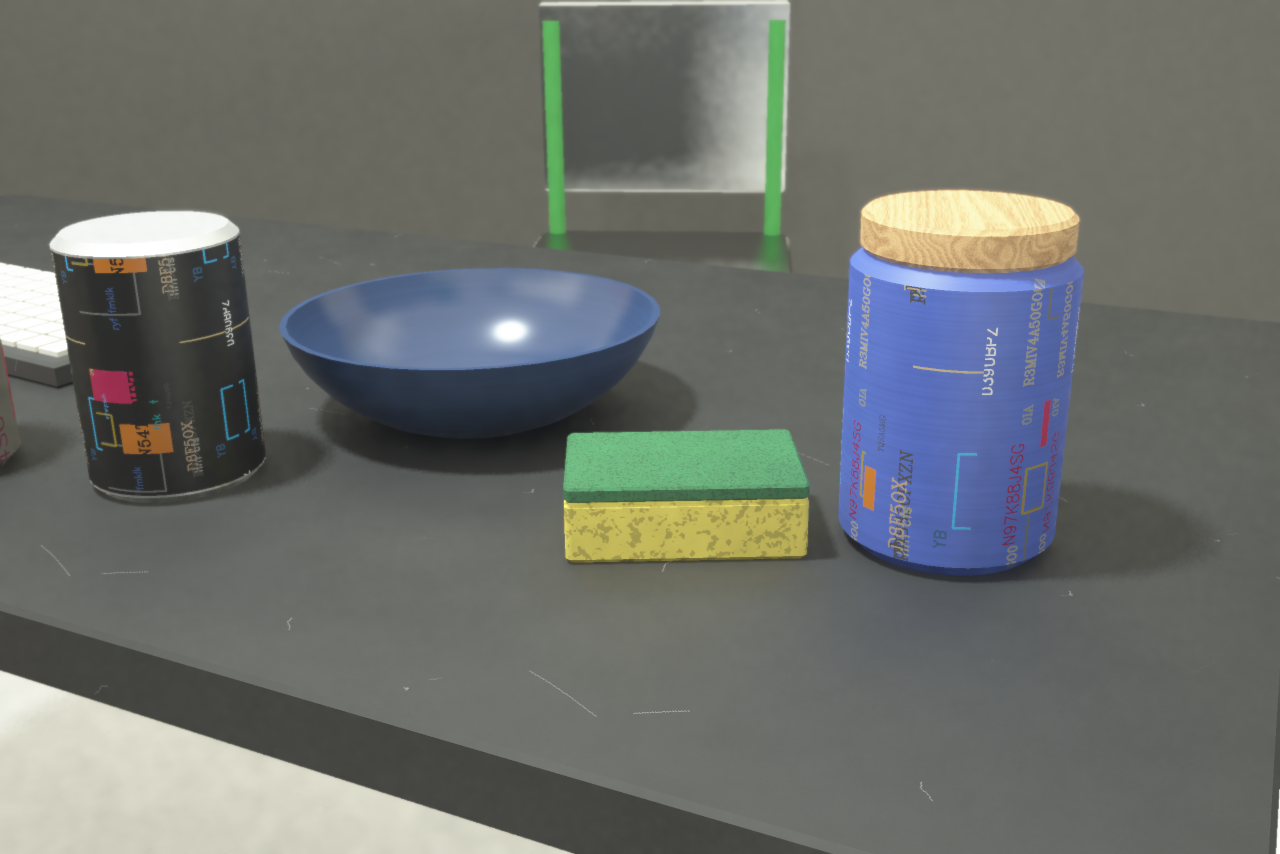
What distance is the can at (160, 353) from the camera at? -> ~52.3 cm.
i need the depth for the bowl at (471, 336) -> ~70.9 cm.
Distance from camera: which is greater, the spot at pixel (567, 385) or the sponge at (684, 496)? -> The spot at pixel (567, 385).
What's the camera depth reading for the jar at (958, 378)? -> ~44.7 cm.
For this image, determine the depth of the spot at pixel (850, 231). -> ~287.4 cm.
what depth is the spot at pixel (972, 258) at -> ~43.5 cm.
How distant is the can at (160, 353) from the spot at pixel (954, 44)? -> ~247.6 cm.
